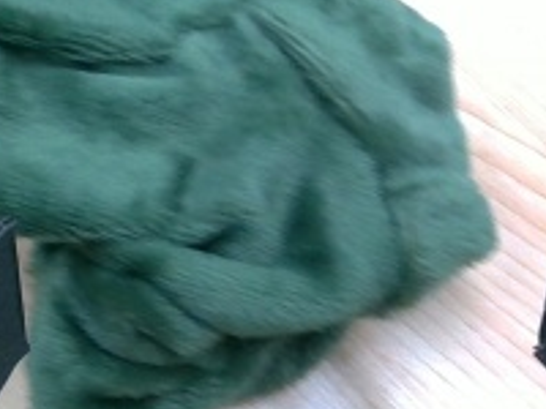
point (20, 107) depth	0.114 metres.
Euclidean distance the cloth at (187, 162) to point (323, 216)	0.030 metres.
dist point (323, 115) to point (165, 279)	0.050 metres.
